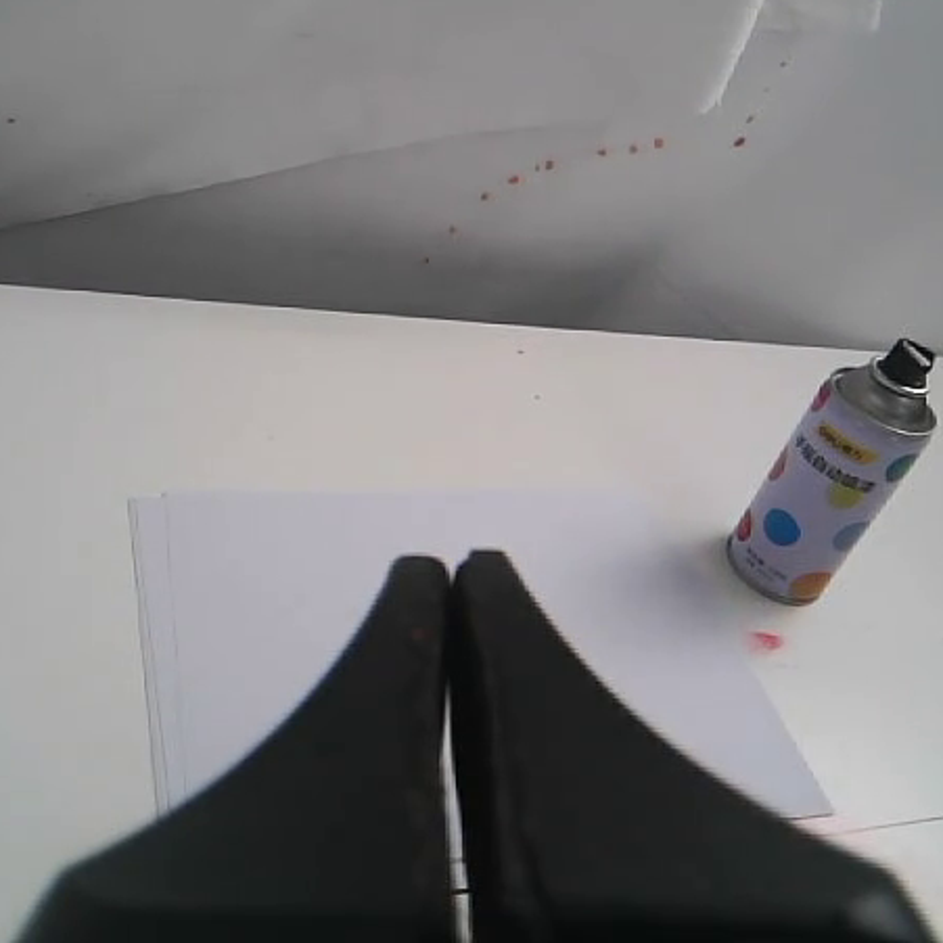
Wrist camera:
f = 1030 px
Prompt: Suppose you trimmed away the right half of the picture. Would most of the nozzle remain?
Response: no

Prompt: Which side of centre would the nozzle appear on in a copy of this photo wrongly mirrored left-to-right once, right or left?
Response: left

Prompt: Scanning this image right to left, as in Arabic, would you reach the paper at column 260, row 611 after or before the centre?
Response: after

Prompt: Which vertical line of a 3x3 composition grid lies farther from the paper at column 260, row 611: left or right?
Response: right

